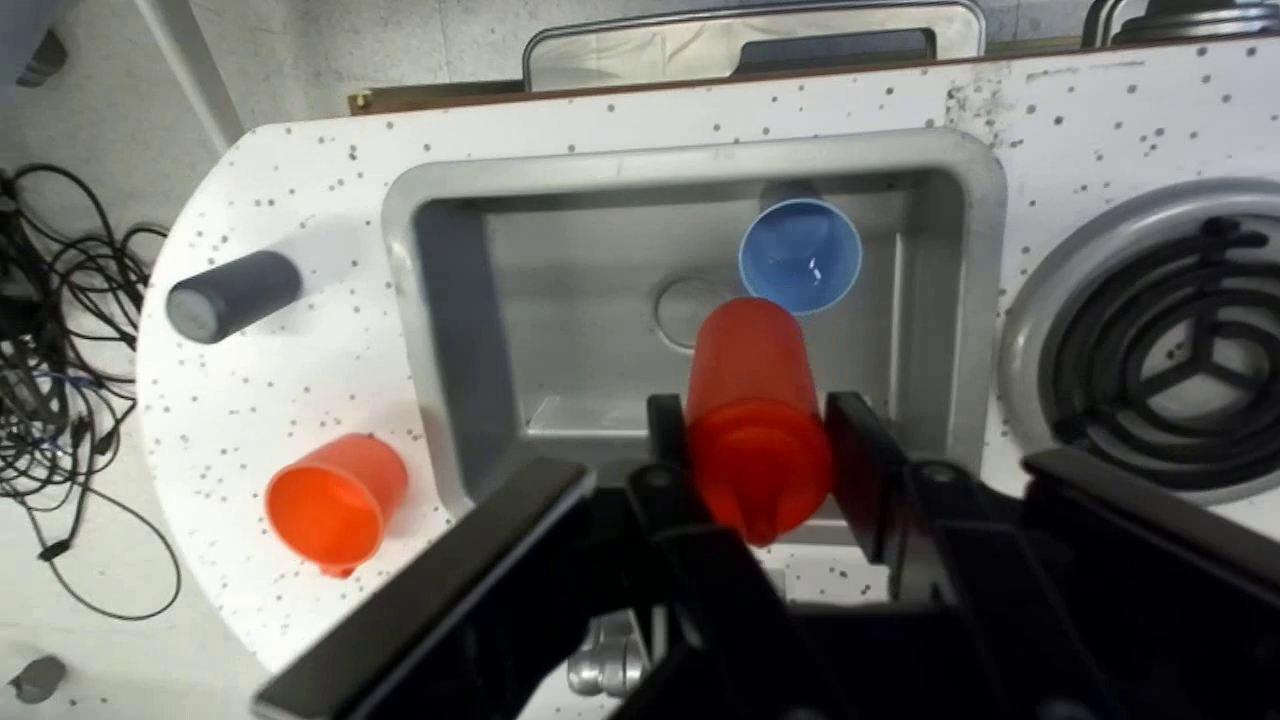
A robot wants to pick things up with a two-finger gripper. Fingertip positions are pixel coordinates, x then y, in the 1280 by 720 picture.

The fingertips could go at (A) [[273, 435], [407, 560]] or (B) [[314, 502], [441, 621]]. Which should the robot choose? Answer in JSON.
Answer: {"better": "A", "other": "finger_hits_object"}

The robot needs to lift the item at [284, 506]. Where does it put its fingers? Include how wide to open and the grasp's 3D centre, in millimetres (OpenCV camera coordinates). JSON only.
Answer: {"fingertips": [[290, 433], [411, 544]], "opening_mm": 79, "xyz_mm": [-140, 63, 357]}

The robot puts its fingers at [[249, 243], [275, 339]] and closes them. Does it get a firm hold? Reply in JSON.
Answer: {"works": true}

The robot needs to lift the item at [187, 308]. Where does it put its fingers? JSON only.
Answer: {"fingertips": [[212, 238], [273, 345]]}

